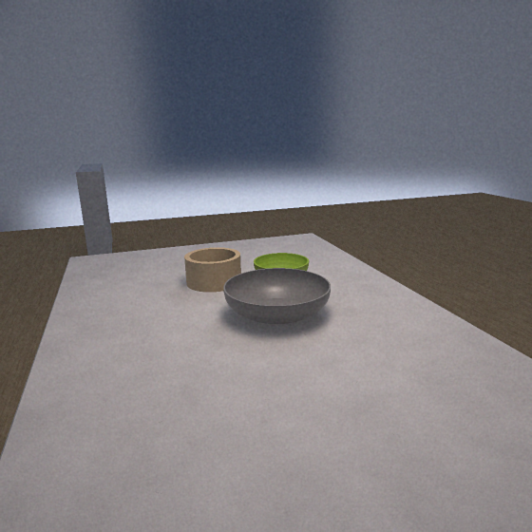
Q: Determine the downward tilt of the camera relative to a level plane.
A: 18 degrees
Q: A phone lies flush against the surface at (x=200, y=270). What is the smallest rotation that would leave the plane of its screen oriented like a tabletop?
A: 90 degrees
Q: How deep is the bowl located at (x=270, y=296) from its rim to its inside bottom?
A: 0.04 m
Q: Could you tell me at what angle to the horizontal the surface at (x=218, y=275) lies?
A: 90 degrees
